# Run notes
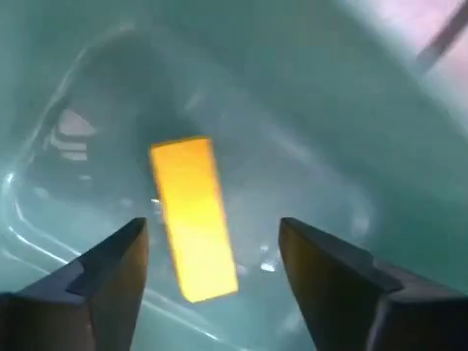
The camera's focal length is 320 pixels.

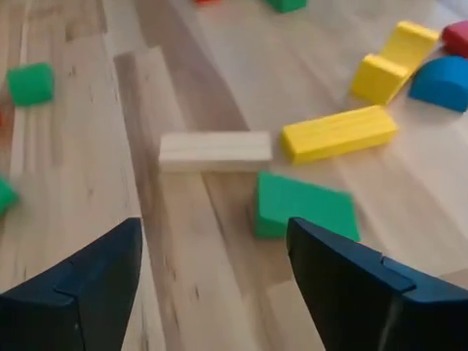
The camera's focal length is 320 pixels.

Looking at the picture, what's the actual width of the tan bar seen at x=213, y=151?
Something like 26 millimeters.
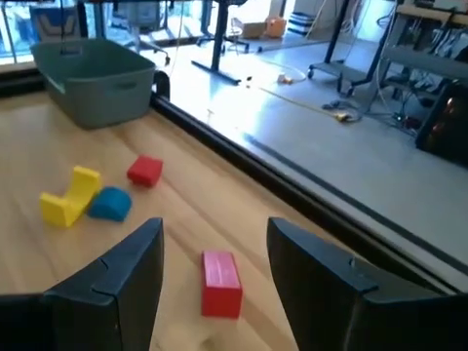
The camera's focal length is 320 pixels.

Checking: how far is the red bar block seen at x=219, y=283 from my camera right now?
I'd say 247 millimeters.
